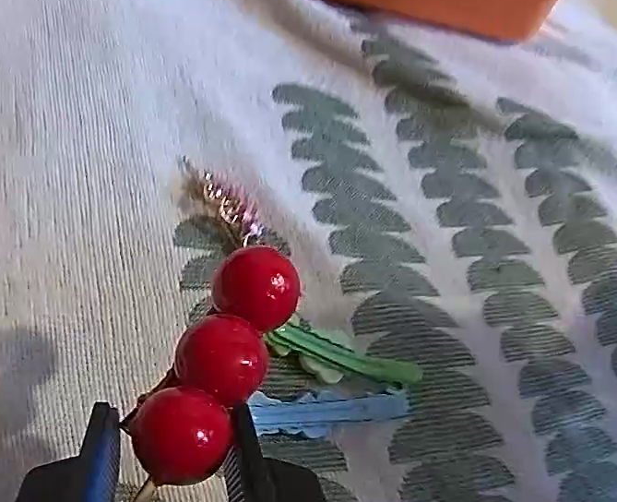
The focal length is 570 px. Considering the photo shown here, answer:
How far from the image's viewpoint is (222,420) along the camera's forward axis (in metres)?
0.109

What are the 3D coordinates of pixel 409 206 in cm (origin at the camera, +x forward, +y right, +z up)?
(25.7, 4.7, 2.0)

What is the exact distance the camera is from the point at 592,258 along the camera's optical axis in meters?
0.267

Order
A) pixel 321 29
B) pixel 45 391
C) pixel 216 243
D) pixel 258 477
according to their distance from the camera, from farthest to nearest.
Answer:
1. pixel 321 29
2. pixel 216 243
3. pixel 45 391
4. pixel 258 477

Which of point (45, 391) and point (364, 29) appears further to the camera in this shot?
point (364, 29)

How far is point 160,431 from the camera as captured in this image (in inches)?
4.11

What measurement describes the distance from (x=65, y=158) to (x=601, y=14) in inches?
19.35

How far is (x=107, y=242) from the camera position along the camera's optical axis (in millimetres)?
192

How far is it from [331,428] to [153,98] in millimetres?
153

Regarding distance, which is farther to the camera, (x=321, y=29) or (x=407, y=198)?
(x=321, y=29)

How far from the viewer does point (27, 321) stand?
0.165 meters

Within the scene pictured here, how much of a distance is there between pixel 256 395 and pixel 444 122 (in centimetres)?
17.7

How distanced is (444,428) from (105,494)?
5.61 inches

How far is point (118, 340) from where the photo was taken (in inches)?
6.91

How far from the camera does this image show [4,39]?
0.230 m

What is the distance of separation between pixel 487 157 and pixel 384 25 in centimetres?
10.0

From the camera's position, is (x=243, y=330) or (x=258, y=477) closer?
(x=258, y=477)

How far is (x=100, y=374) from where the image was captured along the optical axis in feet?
0.548

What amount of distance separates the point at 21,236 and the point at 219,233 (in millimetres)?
73

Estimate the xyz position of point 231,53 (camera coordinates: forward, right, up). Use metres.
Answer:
(0.267, -0.035, 0.097)

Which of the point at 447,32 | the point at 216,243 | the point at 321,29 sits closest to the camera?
the point at 216,243

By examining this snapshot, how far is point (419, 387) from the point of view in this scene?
0.205 m

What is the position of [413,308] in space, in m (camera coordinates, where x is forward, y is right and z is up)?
(0.223, 0.042, -0.022)
